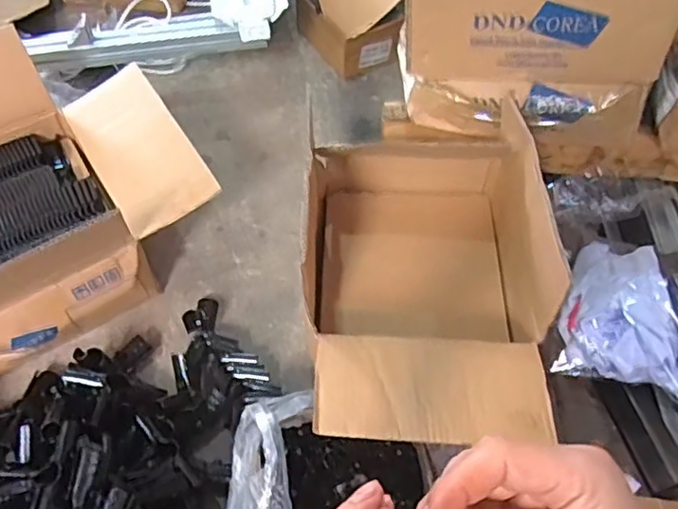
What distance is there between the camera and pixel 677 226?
0.92m

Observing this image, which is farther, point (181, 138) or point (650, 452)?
point (181, 138)

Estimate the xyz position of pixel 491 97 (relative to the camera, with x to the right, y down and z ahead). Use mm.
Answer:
(199, -205, 802)

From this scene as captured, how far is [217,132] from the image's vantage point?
1.12 meters

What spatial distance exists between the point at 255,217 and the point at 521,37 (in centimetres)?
49.2

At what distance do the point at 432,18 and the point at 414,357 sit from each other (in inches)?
15.70

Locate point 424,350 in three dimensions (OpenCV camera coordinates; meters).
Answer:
(0.099, 0.112, 0.714)

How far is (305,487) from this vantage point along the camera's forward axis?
0.74 meters

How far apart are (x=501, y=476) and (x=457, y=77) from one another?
628mm

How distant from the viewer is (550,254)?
67.8 cm

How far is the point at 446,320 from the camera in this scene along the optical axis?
2.756 feet

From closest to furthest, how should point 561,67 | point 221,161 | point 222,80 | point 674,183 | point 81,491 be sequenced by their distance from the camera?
point 81,491, point 561,67, point 674,183, point 221,161, point 222,80

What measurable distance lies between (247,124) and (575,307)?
65.1 centimetres

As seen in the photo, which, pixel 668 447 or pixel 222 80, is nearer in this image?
pixel 668 447

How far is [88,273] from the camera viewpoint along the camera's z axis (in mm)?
800

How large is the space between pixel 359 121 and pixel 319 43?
208 mm

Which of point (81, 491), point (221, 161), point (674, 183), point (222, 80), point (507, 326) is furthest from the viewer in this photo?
point (222, 80)

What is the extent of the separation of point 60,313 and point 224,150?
0.42m

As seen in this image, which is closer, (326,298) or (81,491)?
(81,491)

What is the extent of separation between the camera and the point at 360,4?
113.6cm

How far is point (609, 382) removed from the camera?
811 mm

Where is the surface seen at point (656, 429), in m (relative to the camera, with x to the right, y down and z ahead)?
(0.404, 0.222, 0.780)

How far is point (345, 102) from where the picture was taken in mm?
1157
